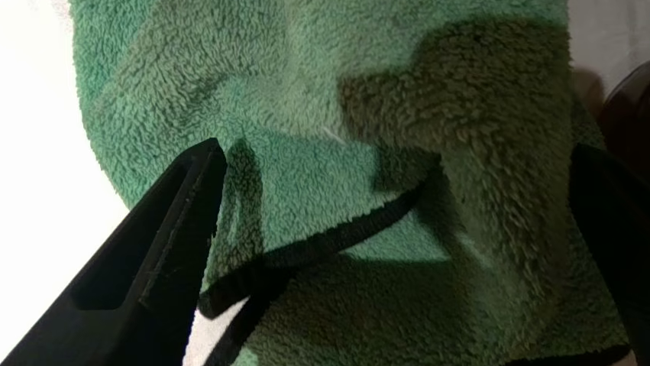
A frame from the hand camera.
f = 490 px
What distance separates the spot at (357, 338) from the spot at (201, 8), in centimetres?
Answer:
8.8 cm
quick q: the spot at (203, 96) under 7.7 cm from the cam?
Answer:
Nope
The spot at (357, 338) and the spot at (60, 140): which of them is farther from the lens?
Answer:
The spot at (60, 140)
